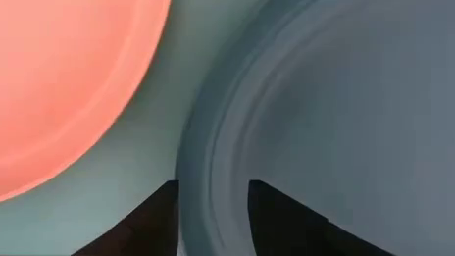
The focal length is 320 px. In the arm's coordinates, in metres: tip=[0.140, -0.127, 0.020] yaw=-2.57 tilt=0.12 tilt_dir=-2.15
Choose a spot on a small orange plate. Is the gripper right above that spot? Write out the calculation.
Small orange plate: pixel (11, 40)
Where the gripper would land: (198, 160)
Gap right in the picture ≈ -0.073 m
Gap up in the picture ≈ 0.052 m
Picture right, in the arm's axes = (cos(yaw), sin(yaw)) = (cos(-2.57), sin(-2.57)) = (-0.841, -0.541)
Picture up, in the arm's axes = (-sin(yaw), cos(yaw)) = (0.541, -0.841)
Move = gap right · picture right + gap up · picture up = -0.073 · (-0.841, -0.541) + 0.052 · (0.541, -0.841) = (0.090, -0.004) m
Target = tip + move = (0.140, -0.127) + (0.090, -0.004) = (0.230, -0.131) m
Length of the move = √(0.090² + (-0.004)²) = 0.090 m
Lined up (within 0.02 m)? 0.090 ≥ 0.02, so no
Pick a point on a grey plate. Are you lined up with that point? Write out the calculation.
Grey plate: pixel (344, 105)
Where the gripper would land: (198, 160)
Gap right in the picture ≈ 0.065 m
Gap up in the picture ≈ 0.023 m
Picture right, in the arm's axes = (cos(yaw), sin(yaw)) = (cos(-2.57), sin(-2.57)) = (-0.841, -0.541)
Picture up, in the arm's axes = (-sin(yaw), cos(yaw)) = (0.541, -0.841)
Move = gap right · picture right + gap up · picture up = 0.065 · (-0.841, -0.541) + 0.023 · (0.541, -0.841) = (-0.042, -0.055) m
Target = tip + move = (0.140, -0.127) + (-0.042, -0.055) = (0.098, -0.182) m
Length of the move = √((-0.042)² + (-0.055)²) = 0.069 m
Lined up (within 0.02 m)? 0.069 ≥ 0.02, so no
